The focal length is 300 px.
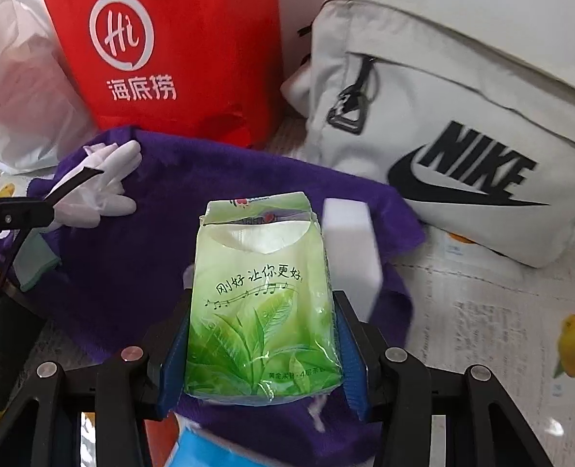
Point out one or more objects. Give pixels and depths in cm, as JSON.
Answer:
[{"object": "grey Nike bag", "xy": [450, 133], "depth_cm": 18.6}, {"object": "sponge block", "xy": [350, 249], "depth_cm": 16.0}, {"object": "glove", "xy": [103, 187], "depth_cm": 24.2}, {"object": "fruit-print cloth", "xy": [500, 326], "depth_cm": 19.1}, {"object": "green tissue pack", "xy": [262, 307], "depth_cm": 9.9}, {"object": "towel", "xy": [142, 260], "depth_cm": 23.3}]

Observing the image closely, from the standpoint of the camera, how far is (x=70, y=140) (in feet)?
1.016

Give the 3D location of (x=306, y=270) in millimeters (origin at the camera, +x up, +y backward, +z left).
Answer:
(-14, -108, -7)

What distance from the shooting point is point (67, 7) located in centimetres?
17.1

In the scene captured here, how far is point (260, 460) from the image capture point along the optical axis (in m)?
0.108

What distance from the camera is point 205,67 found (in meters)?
0.217

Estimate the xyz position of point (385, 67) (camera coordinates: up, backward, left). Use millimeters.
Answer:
(124, -192, -76)

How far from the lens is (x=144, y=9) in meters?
0.175

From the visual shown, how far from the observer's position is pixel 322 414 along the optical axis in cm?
13.5

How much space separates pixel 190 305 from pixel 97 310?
0.164 metres

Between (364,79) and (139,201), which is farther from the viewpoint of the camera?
(139,201)

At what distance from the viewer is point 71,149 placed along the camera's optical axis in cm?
31.7

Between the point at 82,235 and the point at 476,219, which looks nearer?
the point at 476,219

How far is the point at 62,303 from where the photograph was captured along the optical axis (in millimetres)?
191

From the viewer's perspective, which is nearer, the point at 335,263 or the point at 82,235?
the point at 335,263

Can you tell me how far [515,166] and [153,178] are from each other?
1.105 ft

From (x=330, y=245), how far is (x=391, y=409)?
0.109 meters

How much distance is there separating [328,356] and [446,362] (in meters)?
0.144
